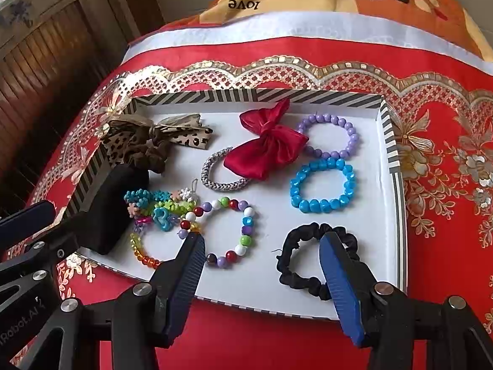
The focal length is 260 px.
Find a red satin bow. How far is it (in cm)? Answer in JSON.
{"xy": [277, 146], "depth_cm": 25.1}
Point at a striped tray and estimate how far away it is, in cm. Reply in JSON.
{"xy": [376, 214], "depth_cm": 21.4}
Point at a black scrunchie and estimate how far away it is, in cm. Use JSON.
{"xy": [308, 231], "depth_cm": 20.3}
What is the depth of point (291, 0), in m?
0.340
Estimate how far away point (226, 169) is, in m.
0.270
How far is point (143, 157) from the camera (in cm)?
23.6
